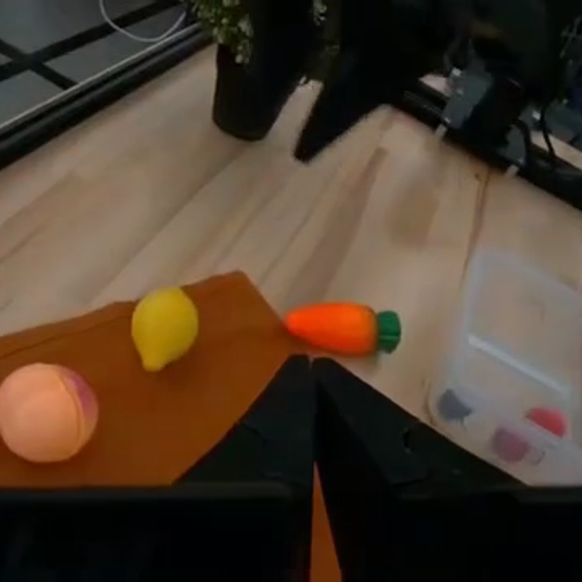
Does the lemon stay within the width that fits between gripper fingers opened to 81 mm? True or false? true
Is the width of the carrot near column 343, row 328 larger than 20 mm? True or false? true
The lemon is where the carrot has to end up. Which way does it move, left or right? left
